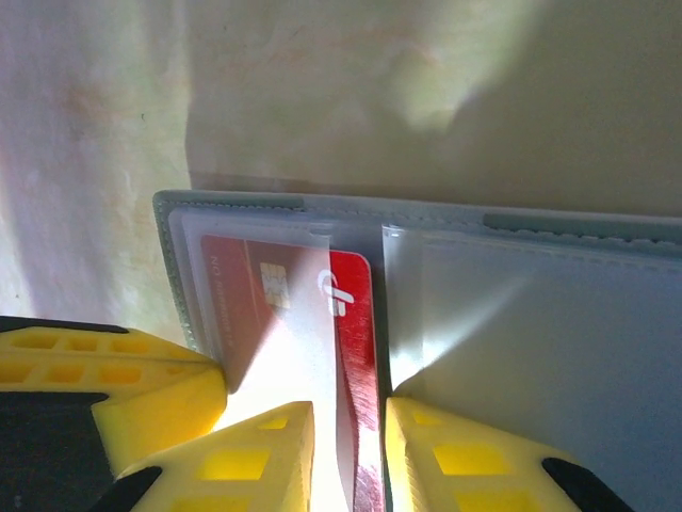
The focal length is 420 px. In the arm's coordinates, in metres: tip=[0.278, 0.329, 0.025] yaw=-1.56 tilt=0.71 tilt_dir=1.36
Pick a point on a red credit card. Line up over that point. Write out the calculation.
Red credit card: at (282, 298)
Going straight down, the gripper lands at: (356, 415)
Offset right in the picture ≈ -0.022 m
Offset up in the picture ≈ 0.024 m
Picture right, in the arm's axes = (cos(yaw), sin(yaw)) = (cos(-1.56), sin(-1.56)) = (0.011, -1.000)
Picture up, in the arm's axes = (-sin(yaw), cos(yaw)) = (1.000, 0.011)
Move = offset right × picture right + offset up × picture up = -0.022 × (0.011, -1.000) + 0.024 × (1.000, 0.011) = (0.024, 0.022) m
New position = tip + move = (0.278, 0.329) + (0.024, 0.022) = (0.302, 0.351) m
Length of the move = √(0.024² + 0.022²) = 0.033 m
Lined up already (within 0.02 m)? 0.033 ≥ 0.02, so no
